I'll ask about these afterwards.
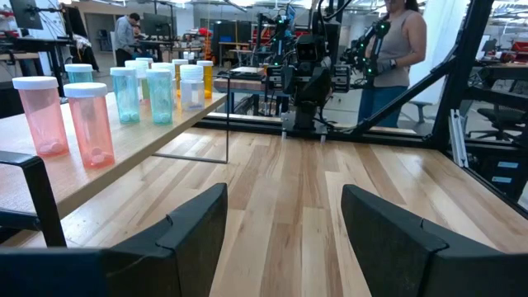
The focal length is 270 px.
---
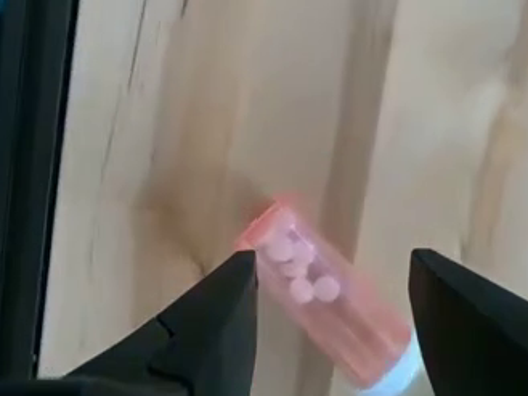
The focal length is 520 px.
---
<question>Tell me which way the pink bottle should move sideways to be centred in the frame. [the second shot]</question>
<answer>left</answer>
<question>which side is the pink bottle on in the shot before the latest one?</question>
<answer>left</answer>
